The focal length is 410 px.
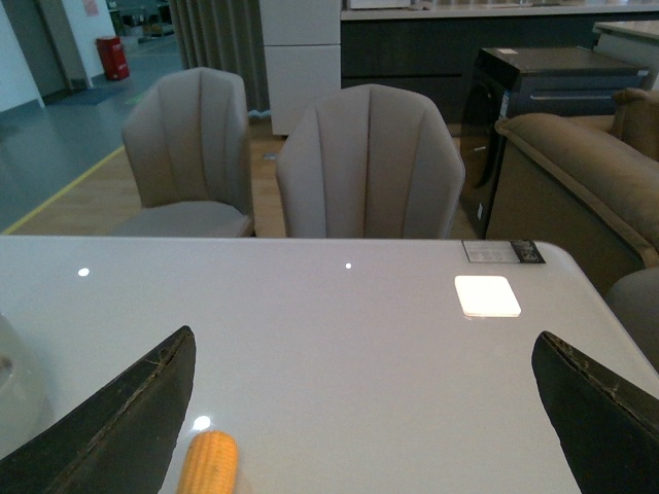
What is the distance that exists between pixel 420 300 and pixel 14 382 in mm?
538

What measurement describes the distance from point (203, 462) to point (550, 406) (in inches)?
14.25

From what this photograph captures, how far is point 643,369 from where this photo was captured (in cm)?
53.9

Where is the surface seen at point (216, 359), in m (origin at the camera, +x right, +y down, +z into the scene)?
(-0.157, 0.149, 0.566)

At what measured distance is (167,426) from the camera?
0.085 meters

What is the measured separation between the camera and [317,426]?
18.61 inches

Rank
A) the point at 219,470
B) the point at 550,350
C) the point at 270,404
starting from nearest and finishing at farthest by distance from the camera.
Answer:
the point at 550,350, the point at 219,470, the point at 270,404

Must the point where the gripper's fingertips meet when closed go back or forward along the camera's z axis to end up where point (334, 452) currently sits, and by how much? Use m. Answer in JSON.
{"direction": "forward", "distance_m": 0.345}

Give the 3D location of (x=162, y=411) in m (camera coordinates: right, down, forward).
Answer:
(-0.034, 0.032, 0.082)

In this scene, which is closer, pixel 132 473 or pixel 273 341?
pixel 132 473

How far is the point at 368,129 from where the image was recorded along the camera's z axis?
102.1 cm

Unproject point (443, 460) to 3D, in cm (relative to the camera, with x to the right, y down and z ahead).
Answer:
(12.2, 22.6, 44.0)

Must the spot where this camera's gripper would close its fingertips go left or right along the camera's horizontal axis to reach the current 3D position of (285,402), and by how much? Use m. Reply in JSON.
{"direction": "left", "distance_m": 0.062}

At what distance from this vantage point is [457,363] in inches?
21.87

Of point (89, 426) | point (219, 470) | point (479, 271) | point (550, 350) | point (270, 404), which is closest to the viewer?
point (89, 426)

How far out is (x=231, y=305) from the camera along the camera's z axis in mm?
669

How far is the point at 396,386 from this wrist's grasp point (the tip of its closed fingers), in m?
0.457

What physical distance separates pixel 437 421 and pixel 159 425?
0.460 meters

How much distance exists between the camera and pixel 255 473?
417mm

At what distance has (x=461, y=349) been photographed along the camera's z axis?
1.895 feet

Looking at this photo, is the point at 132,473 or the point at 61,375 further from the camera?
the point at 61,375

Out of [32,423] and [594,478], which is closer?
[594,478]

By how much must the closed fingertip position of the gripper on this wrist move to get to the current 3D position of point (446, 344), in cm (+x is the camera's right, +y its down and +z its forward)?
(15.9, 11.0, 48.7)

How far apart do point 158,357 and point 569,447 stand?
9.1 centimetres

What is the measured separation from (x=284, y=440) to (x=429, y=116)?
0.815 m

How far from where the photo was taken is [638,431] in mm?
70

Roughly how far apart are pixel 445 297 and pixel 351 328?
17.2 cm
